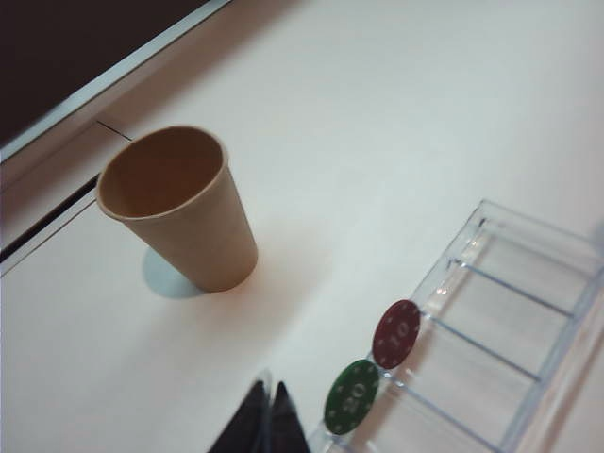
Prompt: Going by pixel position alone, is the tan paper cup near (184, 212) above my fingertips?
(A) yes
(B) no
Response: A

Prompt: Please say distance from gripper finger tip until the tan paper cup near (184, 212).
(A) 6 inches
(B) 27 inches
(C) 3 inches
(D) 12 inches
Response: A

